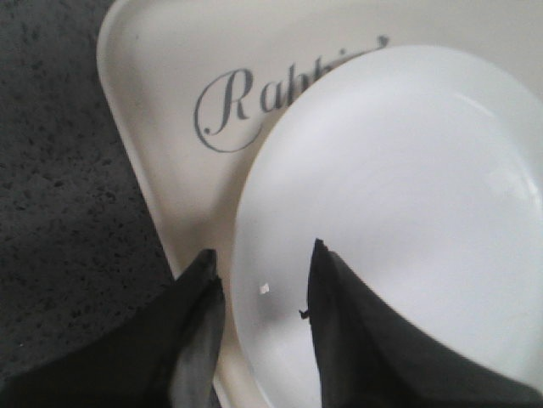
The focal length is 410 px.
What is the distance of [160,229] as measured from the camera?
0.502 feet

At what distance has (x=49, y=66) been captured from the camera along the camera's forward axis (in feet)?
0.507

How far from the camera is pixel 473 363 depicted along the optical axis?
69 mm

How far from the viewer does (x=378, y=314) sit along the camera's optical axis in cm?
8.5

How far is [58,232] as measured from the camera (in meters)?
0.151

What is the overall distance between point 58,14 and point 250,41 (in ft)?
0.242

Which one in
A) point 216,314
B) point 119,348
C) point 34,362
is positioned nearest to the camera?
point 119,348

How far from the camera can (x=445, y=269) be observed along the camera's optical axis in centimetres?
20.0

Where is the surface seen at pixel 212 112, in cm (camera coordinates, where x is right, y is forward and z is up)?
(-2.4, 17.0, 3.0)

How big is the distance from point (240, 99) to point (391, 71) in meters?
0.069

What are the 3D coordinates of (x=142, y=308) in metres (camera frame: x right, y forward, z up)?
(-0.049, 0.157, -0.046)

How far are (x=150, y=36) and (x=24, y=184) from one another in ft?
0.237

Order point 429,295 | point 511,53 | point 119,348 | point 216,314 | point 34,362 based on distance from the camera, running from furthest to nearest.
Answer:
point 511,53
point 429,295
point 34,362
point 216,314
point 119,348

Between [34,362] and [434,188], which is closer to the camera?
[34,362]

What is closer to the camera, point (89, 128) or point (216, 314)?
point (216, 314)

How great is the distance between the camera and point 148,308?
0.087 metres

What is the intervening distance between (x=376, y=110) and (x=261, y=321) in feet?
0.350

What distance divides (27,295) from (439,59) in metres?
0.193

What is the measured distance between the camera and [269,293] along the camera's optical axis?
17.1 centimetres

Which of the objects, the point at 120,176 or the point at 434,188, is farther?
the point at 434,188

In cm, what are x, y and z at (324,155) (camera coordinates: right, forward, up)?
(2.3, 18.4, 1.3)

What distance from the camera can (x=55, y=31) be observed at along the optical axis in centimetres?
15.6

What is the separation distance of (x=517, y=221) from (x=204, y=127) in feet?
0.545
